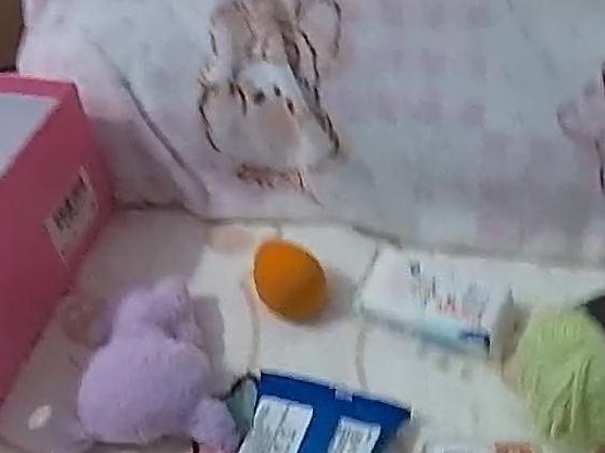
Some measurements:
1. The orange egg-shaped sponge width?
4.2 cm
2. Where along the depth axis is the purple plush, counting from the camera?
41.2 cm
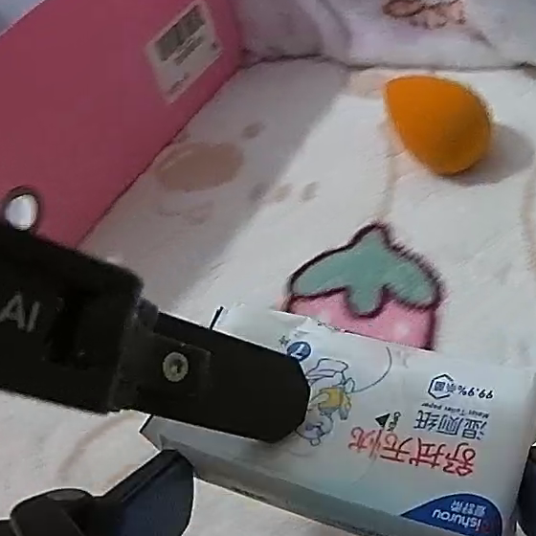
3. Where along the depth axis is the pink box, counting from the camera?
27.9 cm
